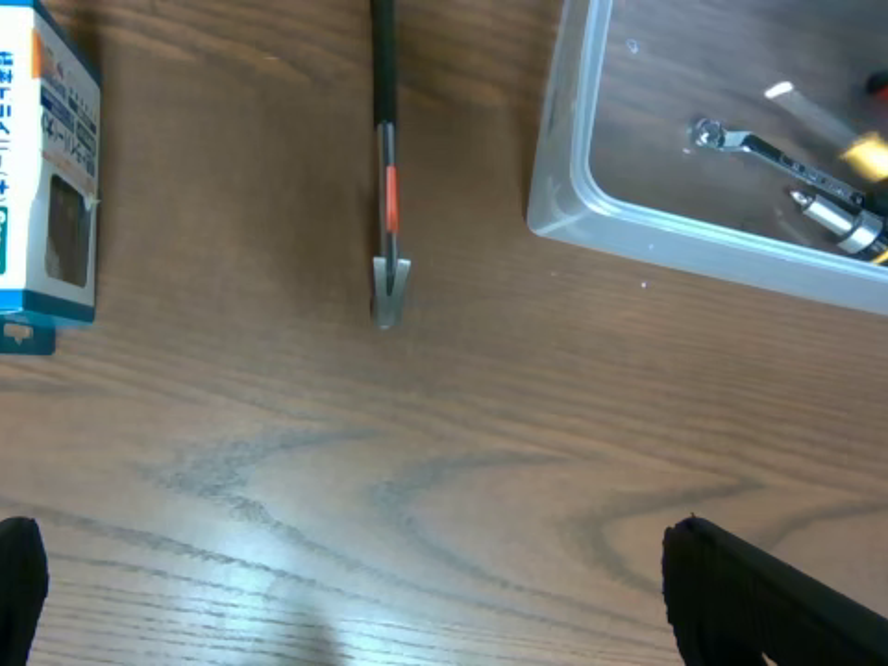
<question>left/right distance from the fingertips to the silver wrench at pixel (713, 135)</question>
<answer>Just about 0.193 m right.</answer>
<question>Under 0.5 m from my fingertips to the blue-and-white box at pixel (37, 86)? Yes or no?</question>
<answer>yes</answer>
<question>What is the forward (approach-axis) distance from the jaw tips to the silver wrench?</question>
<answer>Looks like 0.290 m.</answer>
